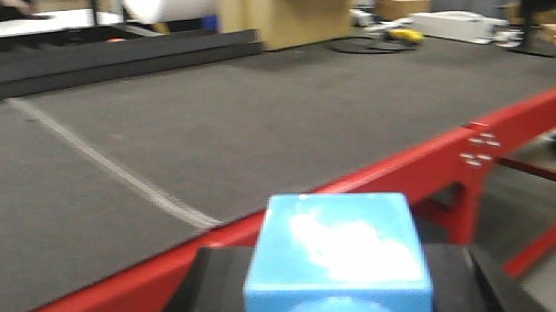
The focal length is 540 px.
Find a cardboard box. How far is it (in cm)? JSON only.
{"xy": [392, 7], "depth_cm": 221.7}
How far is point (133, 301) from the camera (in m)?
0.623
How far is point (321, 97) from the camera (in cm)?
129.8
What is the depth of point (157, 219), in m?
0.762
